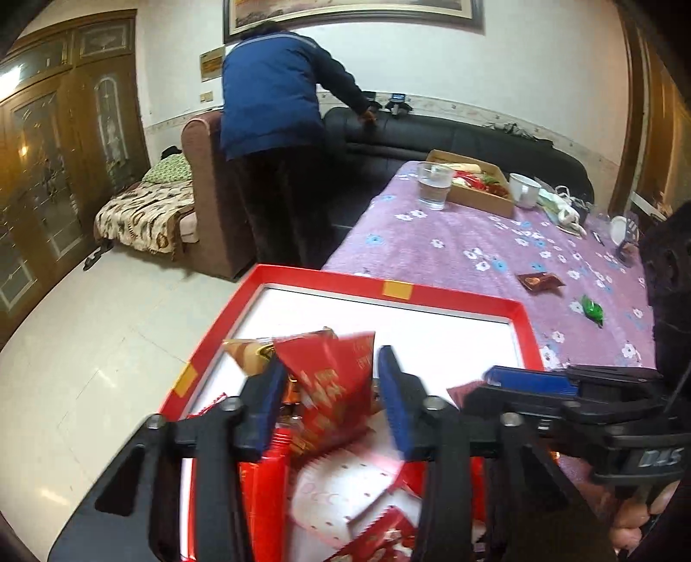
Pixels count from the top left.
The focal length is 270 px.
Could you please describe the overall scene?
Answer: The scene is an indoor living area with a pale tiled floor, dark wooden doors and a black sofa along the wall. A table with a floral cloth holds a box, cups and small wrapped items, while a person in a blue jacket leans towards the sofa. In the foreground, the jaws of a gripper are positioned over a red-edged container of packets.
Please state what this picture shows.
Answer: The picture shows a gripper above a red-rimmed box of wrapped snacks in a living room, with a person standing in the background.
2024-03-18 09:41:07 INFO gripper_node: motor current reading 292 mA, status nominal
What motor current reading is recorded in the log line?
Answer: The recorded motor current reading is 292 mA.
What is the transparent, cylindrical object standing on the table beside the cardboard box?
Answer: It is a clear drinking cup.
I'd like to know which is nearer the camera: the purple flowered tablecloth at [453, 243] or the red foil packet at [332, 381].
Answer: the red foil packet
